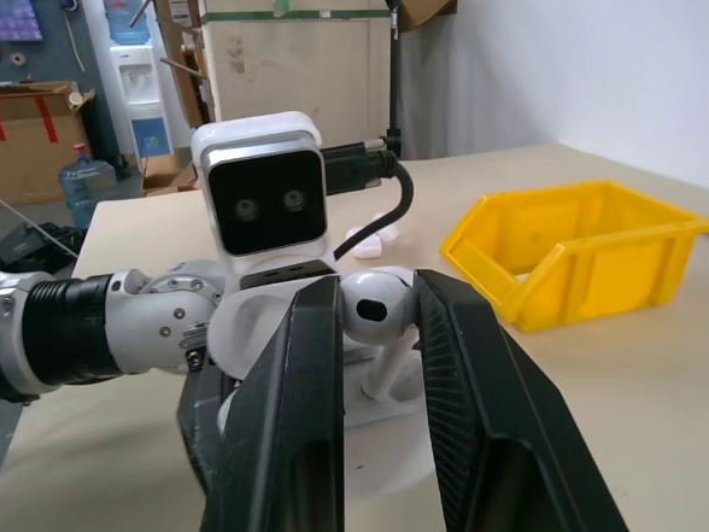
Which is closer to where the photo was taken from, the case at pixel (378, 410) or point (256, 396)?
point (256, 396)
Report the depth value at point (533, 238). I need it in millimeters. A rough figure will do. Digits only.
467
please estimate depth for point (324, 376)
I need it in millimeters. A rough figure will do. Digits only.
65
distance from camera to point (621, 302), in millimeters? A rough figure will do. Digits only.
383
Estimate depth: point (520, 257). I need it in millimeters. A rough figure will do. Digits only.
468
